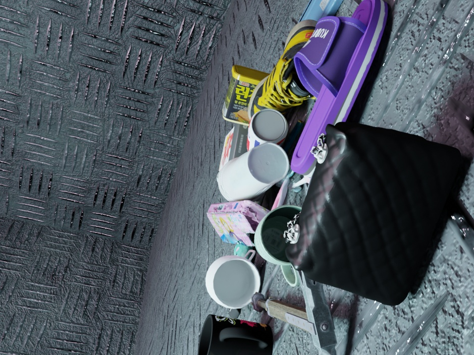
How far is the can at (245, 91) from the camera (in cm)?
96.2
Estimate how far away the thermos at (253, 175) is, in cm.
84.8
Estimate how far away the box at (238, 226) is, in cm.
89.5
